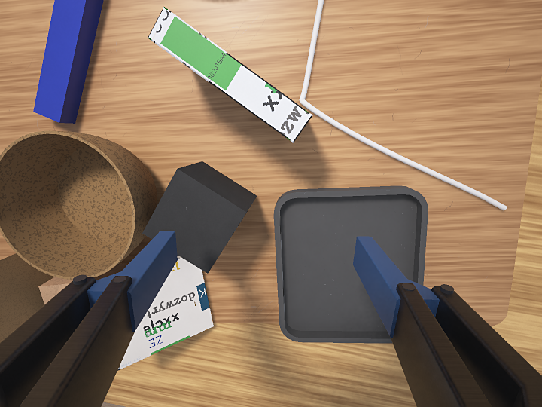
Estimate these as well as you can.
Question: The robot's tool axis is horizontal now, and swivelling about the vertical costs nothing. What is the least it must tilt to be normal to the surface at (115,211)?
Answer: 90 deg

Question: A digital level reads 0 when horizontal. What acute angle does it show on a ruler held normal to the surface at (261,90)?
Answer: 90 deg

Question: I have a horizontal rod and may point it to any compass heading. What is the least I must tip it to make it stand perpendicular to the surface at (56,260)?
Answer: 3 deg

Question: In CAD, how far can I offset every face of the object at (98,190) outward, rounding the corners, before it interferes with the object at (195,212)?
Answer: 0.5 cm

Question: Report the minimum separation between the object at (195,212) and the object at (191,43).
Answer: 5.6 cm

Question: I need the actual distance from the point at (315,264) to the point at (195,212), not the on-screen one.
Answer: 11.6 cm

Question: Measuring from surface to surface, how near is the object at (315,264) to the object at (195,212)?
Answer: 1.7 cm

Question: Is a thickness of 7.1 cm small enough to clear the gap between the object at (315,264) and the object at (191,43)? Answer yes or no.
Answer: no

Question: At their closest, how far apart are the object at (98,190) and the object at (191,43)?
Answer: 7.7 cm

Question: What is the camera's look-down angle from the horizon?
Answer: 76 deg

